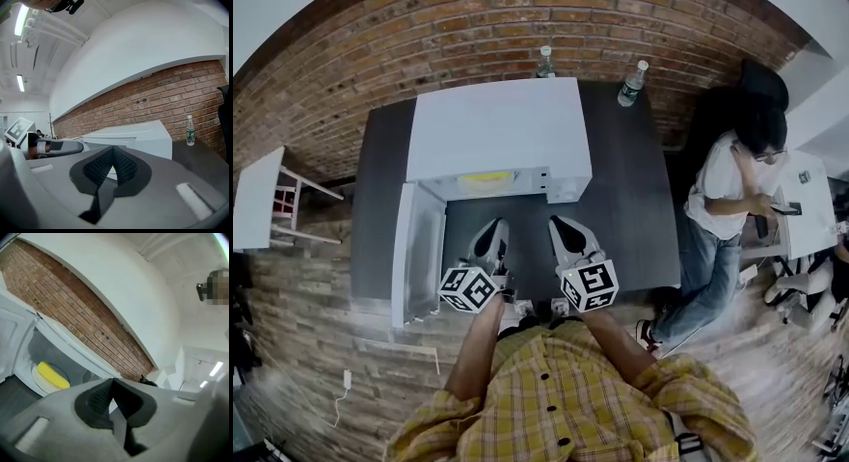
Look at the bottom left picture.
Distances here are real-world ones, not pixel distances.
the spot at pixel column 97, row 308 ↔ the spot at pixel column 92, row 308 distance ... 5 centimeters.
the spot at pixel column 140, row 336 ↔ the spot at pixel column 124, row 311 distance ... 34 centimeters.
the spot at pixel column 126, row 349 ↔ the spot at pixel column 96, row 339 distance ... 40 centimeters.
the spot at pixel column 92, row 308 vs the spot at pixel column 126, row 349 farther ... The spot at pixel column 126, row 349.
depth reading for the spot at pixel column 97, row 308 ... 62 centimeters.
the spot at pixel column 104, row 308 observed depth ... 65 centimeters.
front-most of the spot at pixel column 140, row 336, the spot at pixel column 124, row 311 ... The spot at pixel column 124, row 311.
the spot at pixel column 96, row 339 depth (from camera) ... 67 centimeters.
